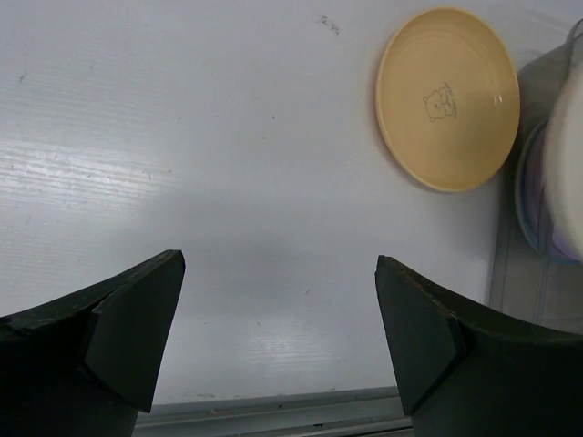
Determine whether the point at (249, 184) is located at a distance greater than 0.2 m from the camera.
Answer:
Yes.
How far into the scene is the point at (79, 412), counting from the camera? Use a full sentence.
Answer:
Looking through the camera, the point at (79, 412) is about 0.081 m away.
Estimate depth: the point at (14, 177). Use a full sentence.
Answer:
The point at (14, 177) lies at roughly 0.277 m from the camera.
